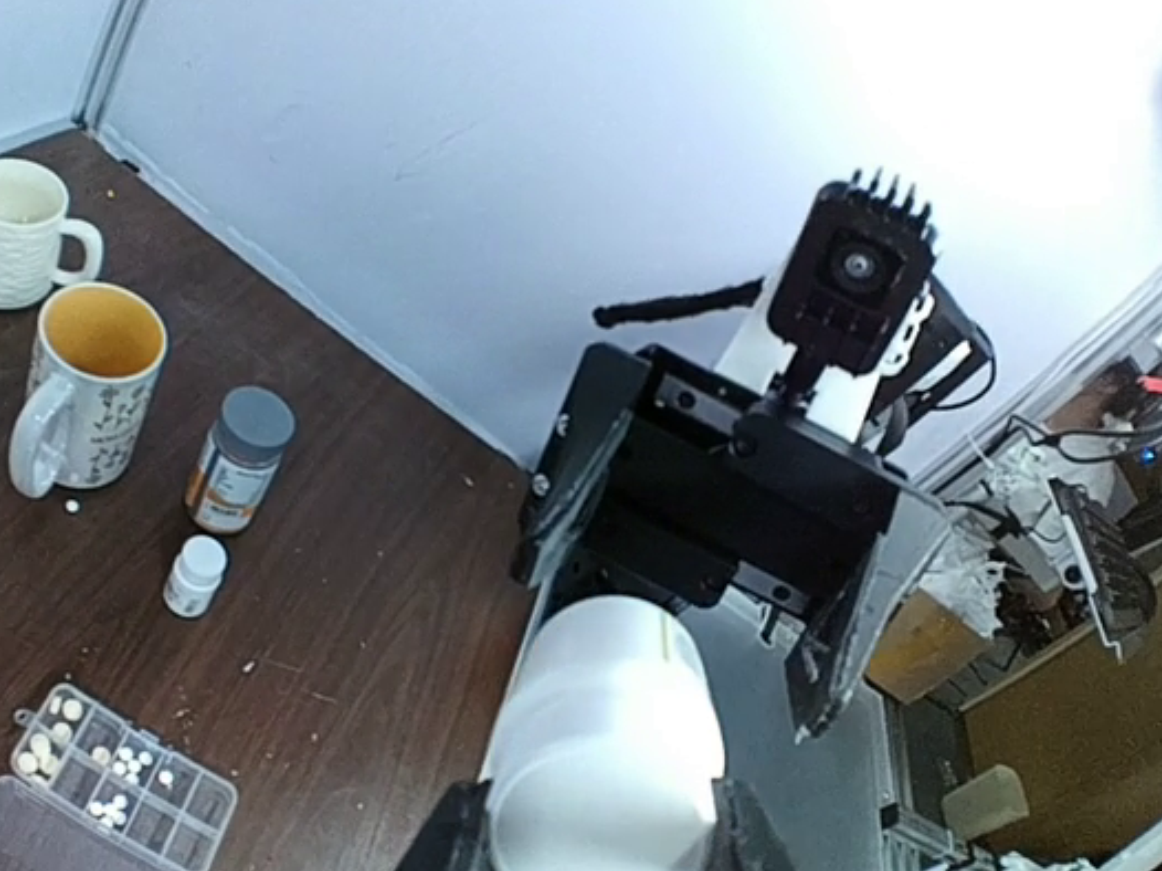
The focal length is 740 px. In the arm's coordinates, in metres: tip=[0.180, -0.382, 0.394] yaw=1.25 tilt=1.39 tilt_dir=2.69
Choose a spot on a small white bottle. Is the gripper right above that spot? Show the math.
Small white bottle: at (199, 567)
Where the gripper would land: (598, 819)
Error right in the image ~ -0.075 m
Error up in the image ~ 0.235 m
Image right, in the arm's axes = (cos(yaw), sin(yaw)) = (cos(1.25), sin(1.25)) = (0.315, 0.949)
Image up, in the arm's axes = (-sin(yaw), cos(yaw)) = (-0.949, 0.315)
Move = error right * image right + error up * image up = -0.075 * (0.315, 0.949) + 0.235 * (-0.949, 0.315) = (-0.247, 0.003) m
New position = tip + move = (0.180, -0.382) + (-0.247, 0.003) = (-0.067, -0.379) m
Length of the move = sqrt((-0.247)**2 + 0.003**2) = 0.247 m
Lined up (within 0.02 m)? 0.247 >= 0.02, so no
